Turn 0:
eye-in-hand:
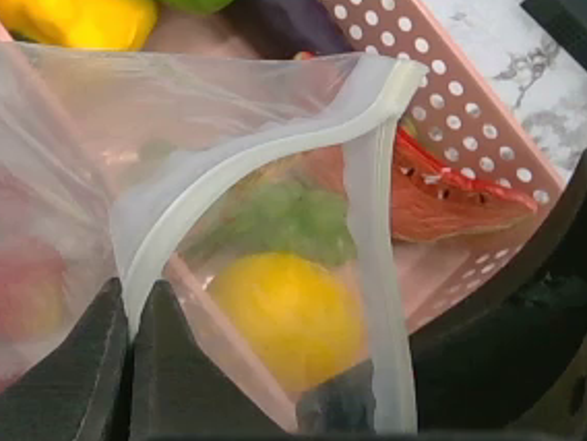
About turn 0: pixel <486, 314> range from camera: 222 mm.
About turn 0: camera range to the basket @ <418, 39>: 454 mm.
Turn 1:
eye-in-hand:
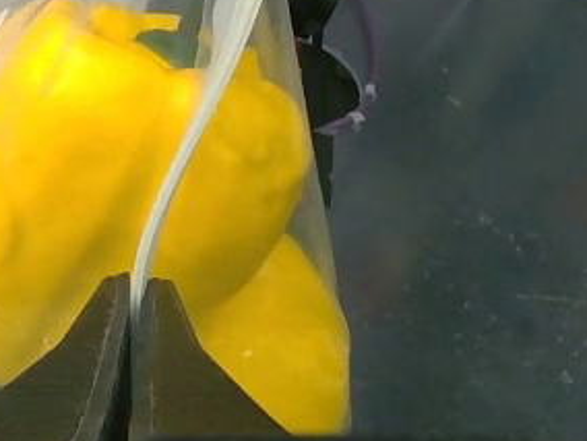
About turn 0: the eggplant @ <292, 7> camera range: 453 mm.
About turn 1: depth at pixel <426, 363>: 544 mm.
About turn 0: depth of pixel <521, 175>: 460 mm.
